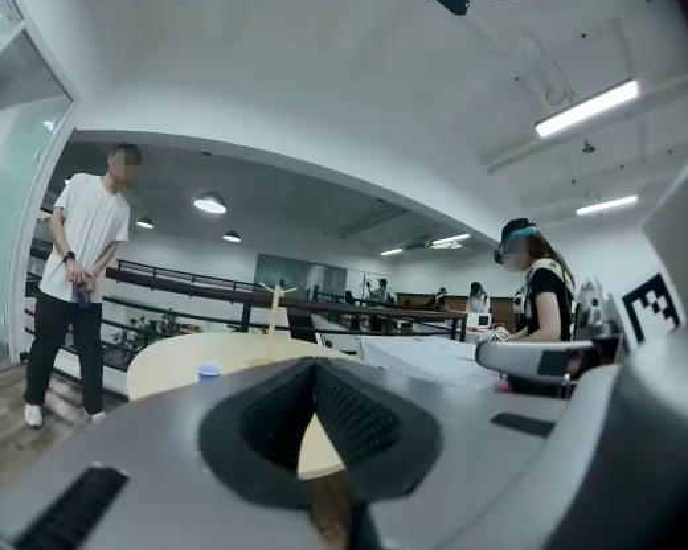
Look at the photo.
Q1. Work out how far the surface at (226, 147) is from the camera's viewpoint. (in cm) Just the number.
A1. 122.9

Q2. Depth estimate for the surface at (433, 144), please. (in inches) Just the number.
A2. 89.1

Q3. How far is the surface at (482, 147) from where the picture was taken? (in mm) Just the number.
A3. 2783

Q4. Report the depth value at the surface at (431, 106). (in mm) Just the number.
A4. 2135

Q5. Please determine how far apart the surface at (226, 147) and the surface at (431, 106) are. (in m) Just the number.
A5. 2.677

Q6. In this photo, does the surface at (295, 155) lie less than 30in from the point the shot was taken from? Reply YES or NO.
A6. NO

